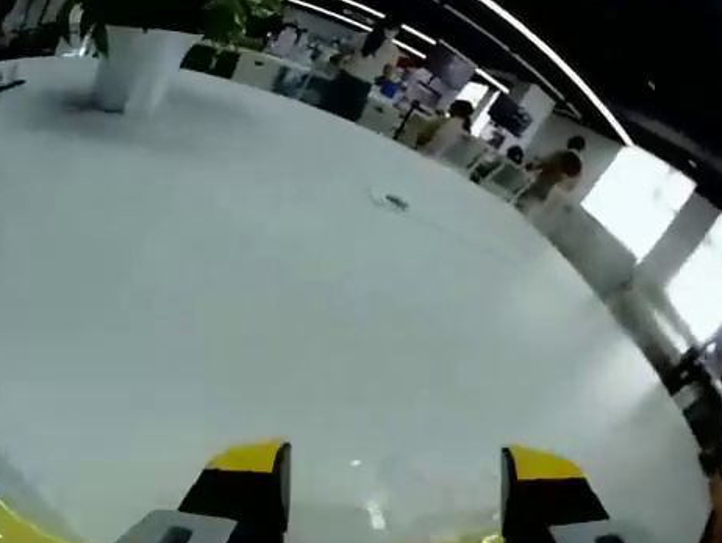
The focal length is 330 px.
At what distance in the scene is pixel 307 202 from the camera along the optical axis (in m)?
0.350

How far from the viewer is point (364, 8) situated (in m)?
4.709

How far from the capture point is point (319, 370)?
0.604 feet

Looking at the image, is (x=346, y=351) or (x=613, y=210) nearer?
(x=346, y=351)

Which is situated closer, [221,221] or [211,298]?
[211,298]

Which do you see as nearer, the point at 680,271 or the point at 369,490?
the point at 369,490

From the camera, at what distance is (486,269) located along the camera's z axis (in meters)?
0.438

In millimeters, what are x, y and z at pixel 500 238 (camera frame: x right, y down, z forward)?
(283, -70, 632)

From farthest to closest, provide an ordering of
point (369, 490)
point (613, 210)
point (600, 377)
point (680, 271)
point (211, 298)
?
1. point (613, 210)
2. point (680, 271)
3. point (600, 377)
4. point (211, 298)
5. point (369, 490)

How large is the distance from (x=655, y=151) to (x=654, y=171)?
1.245ft

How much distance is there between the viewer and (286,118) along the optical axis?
24.79 inches

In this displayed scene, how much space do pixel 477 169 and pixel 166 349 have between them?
3150 mm

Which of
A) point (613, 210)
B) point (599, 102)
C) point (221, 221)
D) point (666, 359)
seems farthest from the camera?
point (613, 210)

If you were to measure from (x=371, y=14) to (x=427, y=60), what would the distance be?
3672 millimetres

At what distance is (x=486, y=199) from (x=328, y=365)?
0.880 meters

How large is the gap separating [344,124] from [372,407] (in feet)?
2.704

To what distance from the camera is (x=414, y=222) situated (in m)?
0.451

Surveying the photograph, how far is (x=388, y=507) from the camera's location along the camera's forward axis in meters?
0.130

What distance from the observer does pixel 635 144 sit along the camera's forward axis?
3651 mm

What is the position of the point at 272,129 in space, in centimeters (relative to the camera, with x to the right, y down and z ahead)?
(-15.7, -24.7, 52.5)

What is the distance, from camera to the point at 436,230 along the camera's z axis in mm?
465

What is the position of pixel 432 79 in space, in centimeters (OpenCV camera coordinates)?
(65.9, -194.7, 287.6)

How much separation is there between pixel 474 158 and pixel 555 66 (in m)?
3.184
